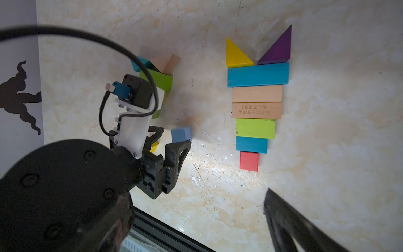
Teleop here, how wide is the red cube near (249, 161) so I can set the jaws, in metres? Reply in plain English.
The estimated width of the red cube near (249, 161) is 0.030 metres.
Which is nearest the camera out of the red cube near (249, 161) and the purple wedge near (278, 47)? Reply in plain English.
Of the red cube near (249, 161) and the purple wedge near (278, 47), the camera is closer to the purple wedge.
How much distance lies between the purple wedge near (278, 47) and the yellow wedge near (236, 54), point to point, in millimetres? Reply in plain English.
The distance separating the purple wedge near (278, 47) and the yellow wedge near (236, 54) is roughly 57 millimetres.
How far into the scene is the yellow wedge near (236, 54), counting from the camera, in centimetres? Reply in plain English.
Looking through the camera, the yellow wedge near (236, 54) is about 22.0 centimetres away.
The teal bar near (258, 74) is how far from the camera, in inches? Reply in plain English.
The teal bar near (258, 74) has a depth from the camera of 8.8 inches.
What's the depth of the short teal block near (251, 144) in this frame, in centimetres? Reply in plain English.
The short teal block near (251, 144) appears at a camera distance of 24.2 centimetres.
